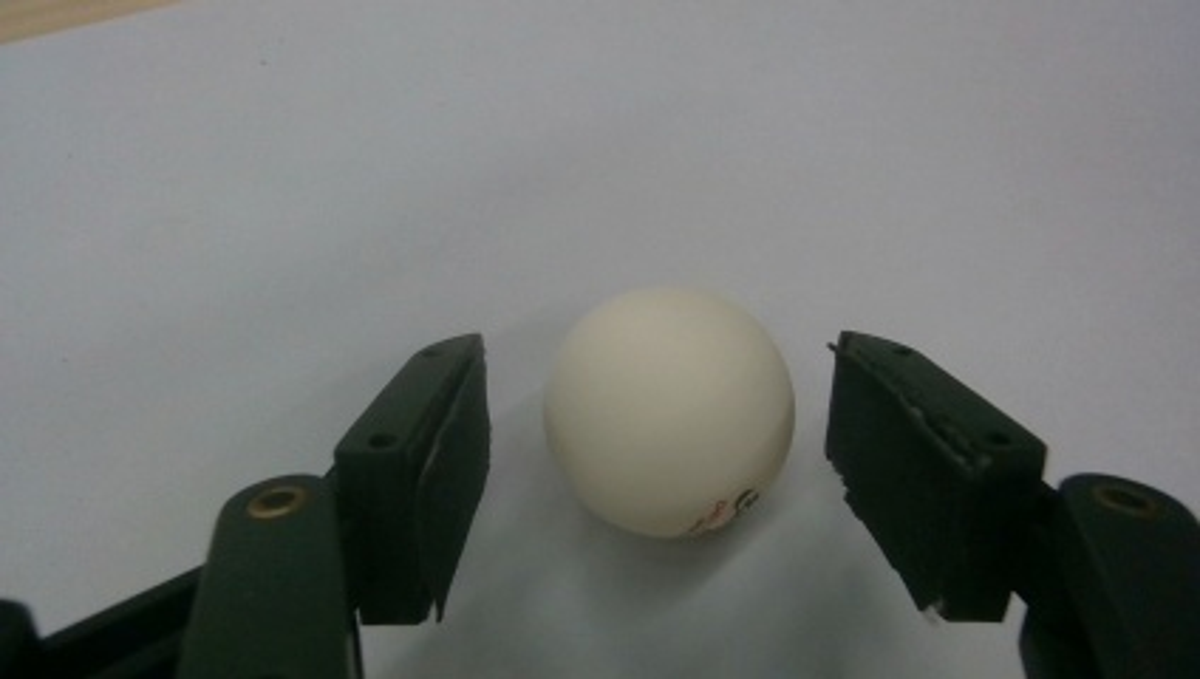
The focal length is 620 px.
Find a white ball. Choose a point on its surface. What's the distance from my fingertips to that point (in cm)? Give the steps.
Where the fingertips would meet: pixel (652, 380), depth: about 11.4 cm
White ball: pixel (669, 414), depth: about 8.5 cm
Ahead = object depth - fingertip depth = 8.5 - 11.4 = -2.9 cm
Right of the fingertips: about 0.0 cm
Down from the fingertips: about 0.3 cm
Straight-line distance = sqrt(ahead^2 + right^2 + down^2) = sqrt((-2.9)^2 + 0.0^2 + 0.3^2) = 2.9 cm
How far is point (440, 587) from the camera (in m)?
0.073
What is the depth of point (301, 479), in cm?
6.6
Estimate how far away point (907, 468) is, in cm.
7.5
